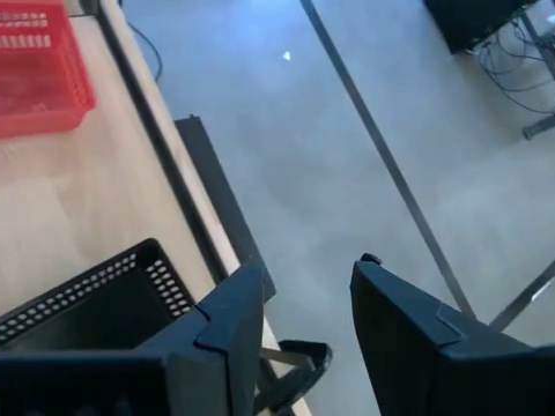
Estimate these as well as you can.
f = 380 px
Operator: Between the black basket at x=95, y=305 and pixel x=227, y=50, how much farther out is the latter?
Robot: 129 centimetres
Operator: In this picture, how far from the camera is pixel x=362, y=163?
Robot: 179 centimetres
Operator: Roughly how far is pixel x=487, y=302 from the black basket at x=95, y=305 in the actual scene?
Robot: 204 centimetres
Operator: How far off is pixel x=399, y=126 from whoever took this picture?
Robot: 200 centimetres
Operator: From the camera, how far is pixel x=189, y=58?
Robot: 153 centimetres
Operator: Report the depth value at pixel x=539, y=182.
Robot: 245 centimetres
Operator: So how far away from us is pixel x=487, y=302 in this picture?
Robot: 191 centimetres
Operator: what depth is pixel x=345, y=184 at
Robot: 171 centimetres
